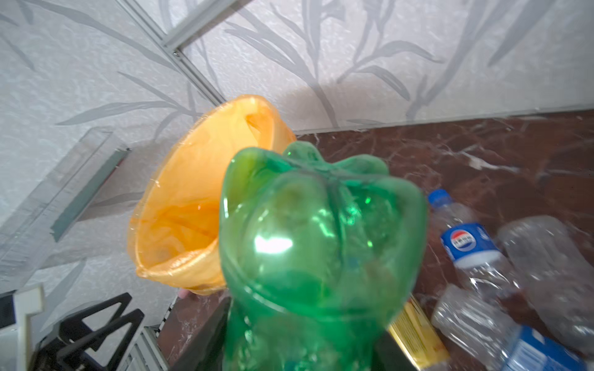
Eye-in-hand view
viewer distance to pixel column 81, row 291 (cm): 55
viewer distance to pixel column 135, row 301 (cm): 65
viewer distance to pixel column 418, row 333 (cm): 27
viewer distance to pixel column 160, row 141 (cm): 66
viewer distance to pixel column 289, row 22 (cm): 44
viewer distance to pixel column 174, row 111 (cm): 68
